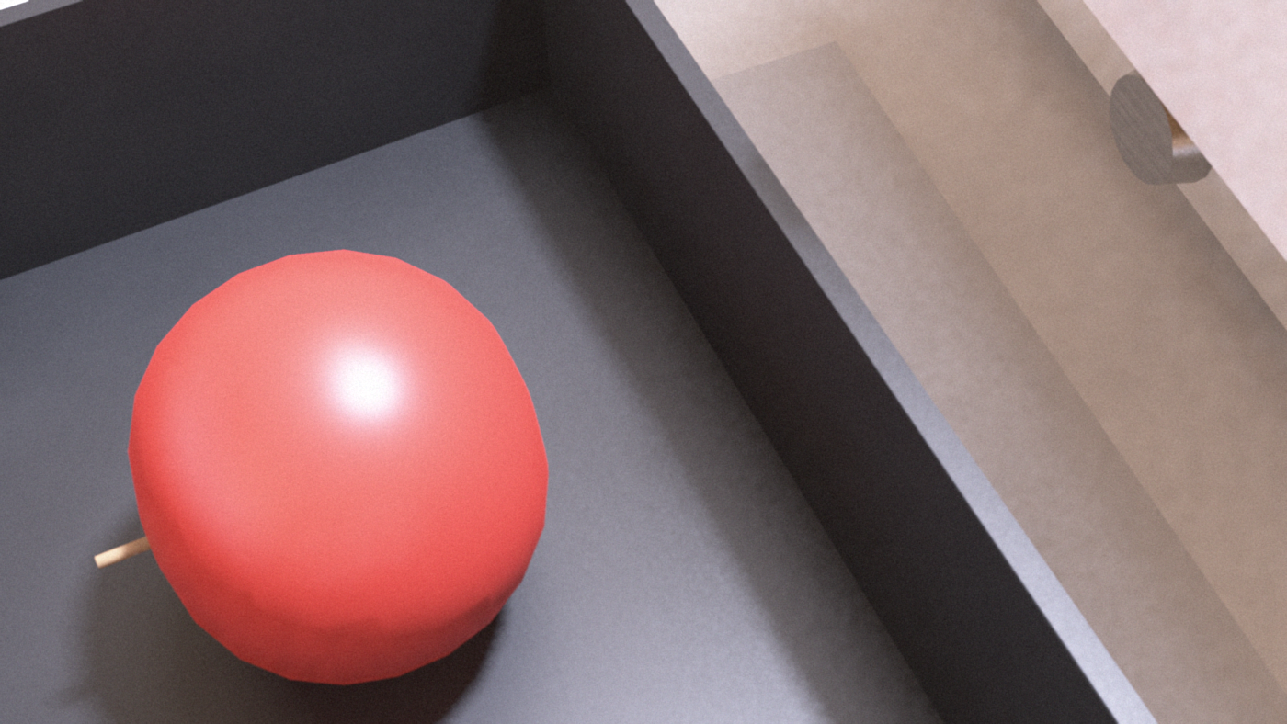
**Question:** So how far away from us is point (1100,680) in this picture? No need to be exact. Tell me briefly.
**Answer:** 27 centimeters or so.

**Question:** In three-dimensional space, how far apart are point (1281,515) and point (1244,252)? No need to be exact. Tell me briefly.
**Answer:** Best guess: 6 centimeters.

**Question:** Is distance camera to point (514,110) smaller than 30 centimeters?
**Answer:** No.

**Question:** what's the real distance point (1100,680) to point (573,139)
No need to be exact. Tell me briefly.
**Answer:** Just about 22 centimeters.

